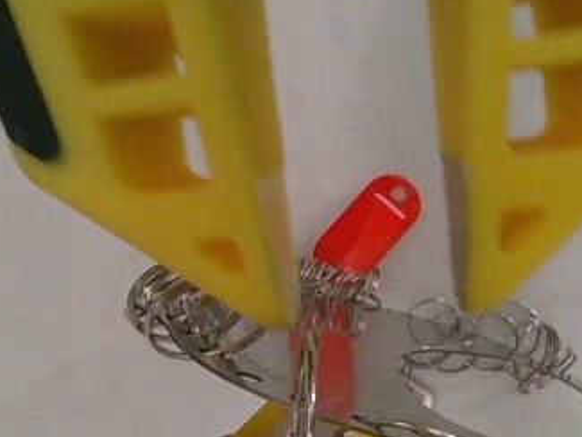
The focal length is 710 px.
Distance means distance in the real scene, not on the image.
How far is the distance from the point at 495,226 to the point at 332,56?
0.202m

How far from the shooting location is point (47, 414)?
0.968ft

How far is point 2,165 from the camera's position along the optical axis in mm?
305

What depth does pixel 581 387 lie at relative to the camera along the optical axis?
244 millimetres

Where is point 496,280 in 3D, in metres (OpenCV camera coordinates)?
(0.024, 0.007, 0.083)

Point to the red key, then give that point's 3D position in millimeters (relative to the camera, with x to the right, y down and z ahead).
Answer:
(366, 222), at (26, 2, 248)

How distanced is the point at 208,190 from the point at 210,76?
13mm

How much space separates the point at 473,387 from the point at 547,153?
195 millimetres

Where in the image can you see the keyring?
(298, 405)

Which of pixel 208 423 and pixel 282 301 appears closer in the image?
pixel 282 301

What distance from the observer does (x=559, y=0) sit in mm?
76

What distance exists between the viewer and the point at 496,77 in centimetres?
7.1

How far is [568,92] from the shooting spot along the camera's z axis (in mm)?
79

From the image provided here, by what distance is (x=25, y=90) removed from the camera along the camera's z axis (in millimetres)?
74

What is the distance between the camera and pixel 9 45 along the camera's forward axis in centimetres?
7.2

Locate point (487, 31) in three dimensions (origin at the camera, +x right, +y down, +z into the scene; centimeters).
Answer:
(1.9, -1.8, 6.9)

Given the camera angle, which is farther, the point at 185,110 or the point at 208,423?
the point at 208,423

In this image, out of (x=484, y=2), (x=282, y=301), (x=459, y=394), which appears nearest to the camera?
(x=484, y=2)

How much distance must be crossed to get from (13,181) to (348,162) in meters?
0.146
